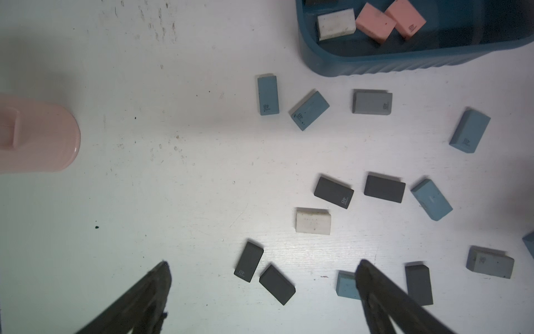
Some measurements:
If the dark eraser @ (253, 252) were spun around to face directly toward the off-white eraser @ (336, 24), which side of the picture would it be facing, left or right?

right

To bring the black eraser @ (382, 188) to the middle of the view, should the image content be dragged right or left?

left

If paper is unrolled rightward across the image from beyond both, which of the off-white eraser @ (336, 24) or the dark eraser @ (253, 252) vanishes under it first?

the dark eraser

